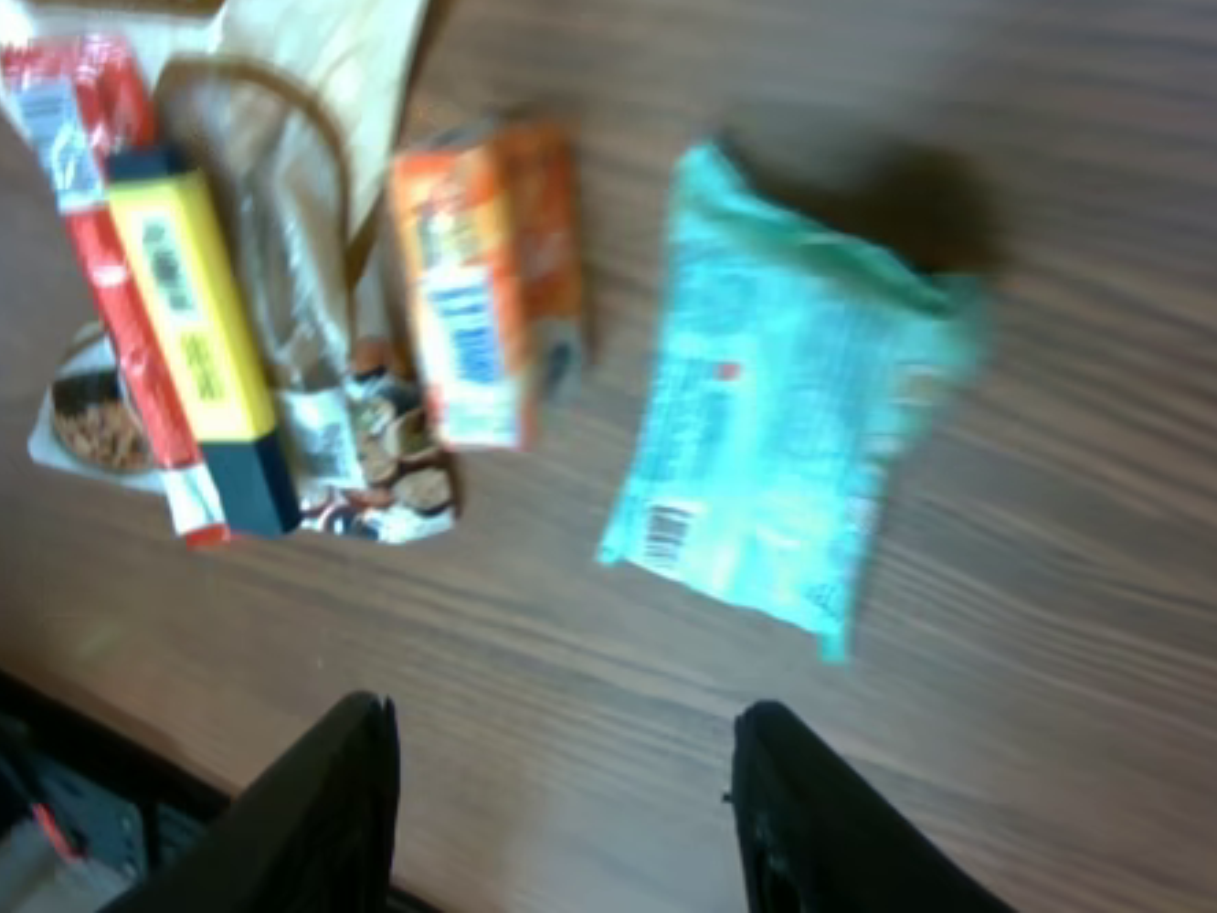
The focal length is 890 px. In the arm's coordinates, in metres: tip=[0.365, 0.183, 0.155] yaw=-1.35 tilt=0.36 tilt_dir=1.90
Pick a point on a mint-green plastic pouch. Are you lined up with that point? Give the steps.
Mint-green plastic pouch: pixel (820, 341)
Going straight down, the gripper lands at: (779, 327)
Offset right in the image ≈ 0.010 m
Offset up in the image ≈ -0.002 m
Image right, in the arm's axes = (cos(yaw), sin(yaw)) = (cos(-1.35), sin(-1.35)) = (0.219, -0.976)
Image up, in the arm's axes = (-sin(yaw), cos(yaw)) = (0.976, 0.219)
Move = offset right * image right + offset up * image up = 0.010 * (0.219, -0.976) + (-0.002) * (0.976, 0.219) = (0.000, -0.010) m
Goal = tip + move = (0.365, 0.183) + (0.000, -0.010) = (0.365, 0.173) m
Distance to move = sqrt(0.000^2 + (-0.010)^2) = 0.010 m
Lined up (within 0.02 m)? 0.010 < 0.02, so yes
